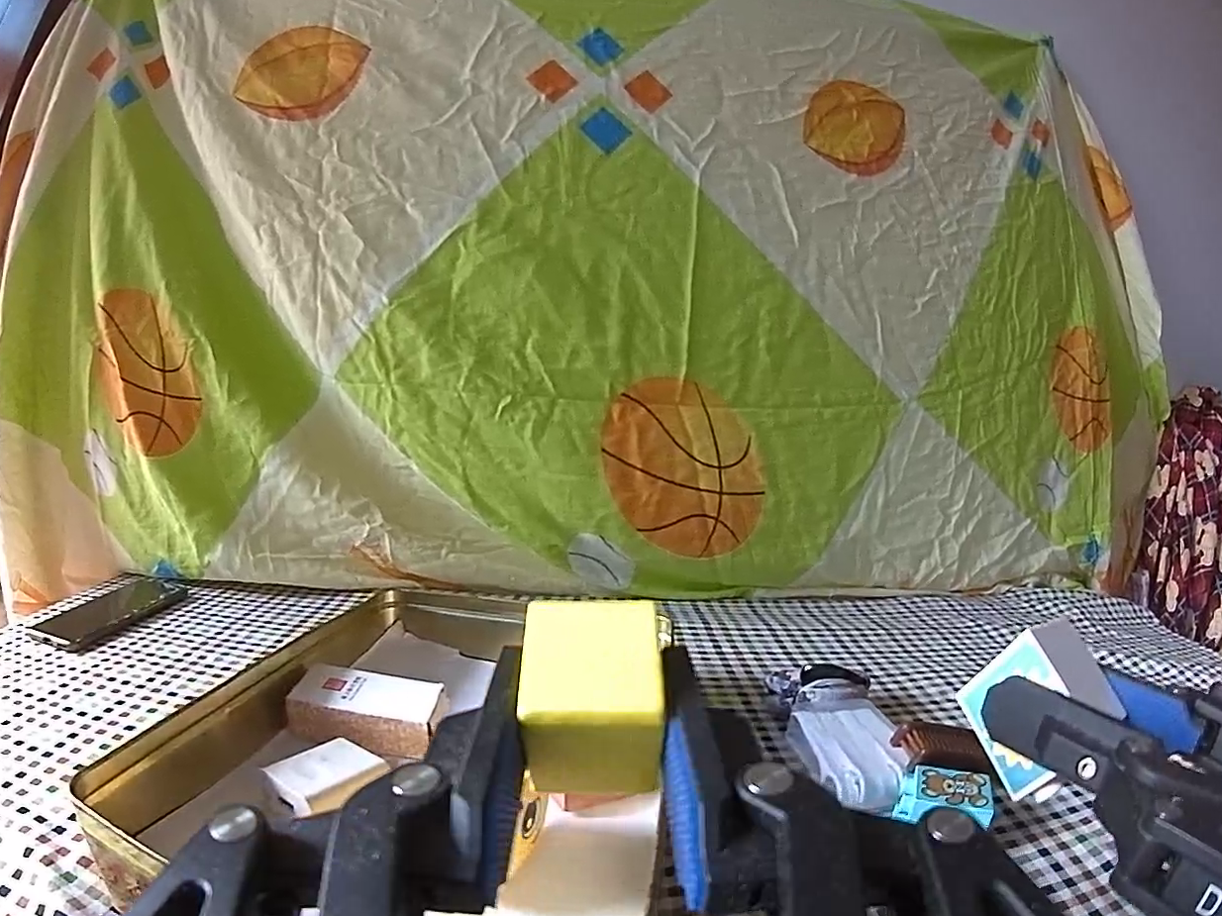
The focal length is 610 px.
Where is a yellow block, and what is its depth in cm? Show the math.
Location: (589, 699)
Edge pixels: (518, 696), (663, 696)
Apparent size = 663 - 518 = 145 px
True size ≈ 2.5 cm
Distance from the camera = focal length × true size / apparent size = 610 × 2.5 / 145 = 10.5 cm
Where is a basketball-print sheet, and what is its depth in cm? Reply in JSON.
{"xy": [436, 248], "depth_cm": 47.1}
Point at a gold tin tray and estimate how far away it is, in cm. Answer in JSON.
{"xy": [144, 779], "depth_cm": 17.3}
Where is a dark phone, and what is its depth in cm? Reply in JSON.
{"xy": [77, 628], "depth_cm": 34.2}
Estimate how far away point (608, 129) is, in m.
0.473
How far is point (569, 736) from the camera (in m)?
0.098
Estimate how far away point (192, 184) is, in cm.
43.4
